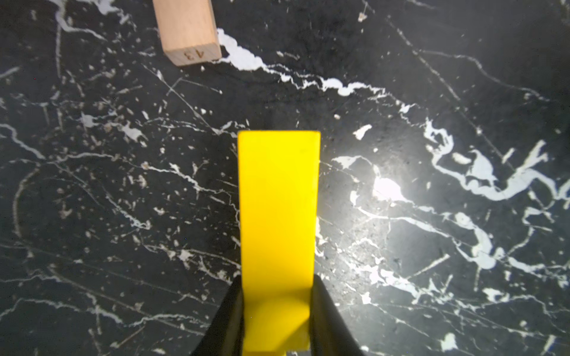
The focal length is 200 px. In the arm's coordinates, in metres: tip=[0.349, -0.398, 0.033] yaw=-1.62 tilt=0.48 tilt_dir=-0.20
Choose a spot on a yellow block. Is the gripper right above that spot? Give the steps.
Yellow block: pixel (278, 156)
Where the gripper would land: (279, 286)
Error right in the image ≈ -0.003 m
Error up in the image ≈ 0.055 m
Image right, in the arm's axes = (cos(yaw), sin(yaw)) = (cos(-1.62), sin(-1.62)) = (-0.049, -0.999)
Image up, in the arm's axes = (-sin(yaw), cos(yaw)) = (0.999, -0.049)
Move = error right · image right + error up · image up = -0.003 · (-0.049, -0.999) + 0.055 · (0.999, -0.049) = (0.055, 0.000) m
Goal = tip + move = (0.349, -0.398) + (0.055, 0.000) = (0.404, -0.398) m
Distance to move = √(0.055² + 0.000²) = 0.055 m
Lined up (within 0.02 m)? 0.055 ≥ 0.02, so no
